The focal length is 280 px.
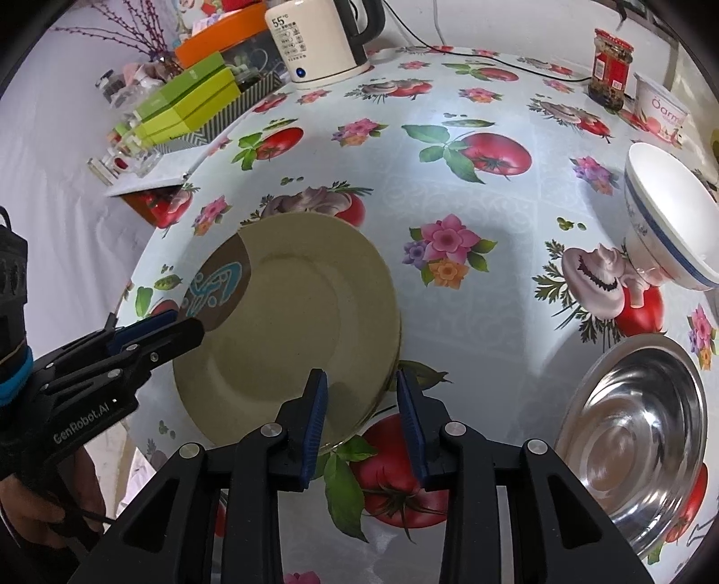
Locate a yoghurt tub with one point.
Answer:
[661,107]

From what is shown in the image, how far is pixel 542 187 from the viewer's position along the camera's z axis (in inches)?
6.75

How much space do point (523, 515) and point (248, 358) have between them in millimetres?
148

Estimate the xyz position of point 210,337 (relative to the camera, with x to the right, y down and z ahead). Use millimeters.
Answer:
(-91, 19, 152)

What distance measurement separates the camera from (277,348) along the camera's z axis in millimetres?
146

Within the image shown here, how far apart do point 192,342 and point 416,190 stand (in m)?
0.19

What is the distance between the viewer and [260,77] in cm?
41.0

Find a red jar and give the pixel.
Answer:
(611, 67)

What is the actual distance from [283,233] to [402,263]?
77 millimetres

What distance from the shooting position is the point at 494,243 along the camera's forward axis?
16.3 centimetres

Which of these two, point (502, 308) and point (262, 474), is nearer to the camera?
point (262, 474)

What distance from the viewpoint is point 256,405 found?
5.32 inches

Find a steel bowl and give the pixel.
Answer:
[637,440]

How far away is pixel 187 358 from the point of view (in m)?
0.15

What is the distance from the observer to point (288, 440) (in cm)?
7.4

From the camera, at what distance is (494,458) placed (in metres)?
0.07

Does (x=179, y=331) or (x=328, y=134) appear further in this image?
(x=328, y=134)

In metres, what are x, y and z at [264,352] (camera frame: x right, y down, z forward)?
(-0.053, 0.026, 0.146)

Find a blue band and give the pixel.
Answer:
[659, 232]

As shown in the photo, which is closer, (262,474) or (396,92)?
(262,474)

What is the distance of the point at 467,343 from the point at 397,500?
3.73 inches
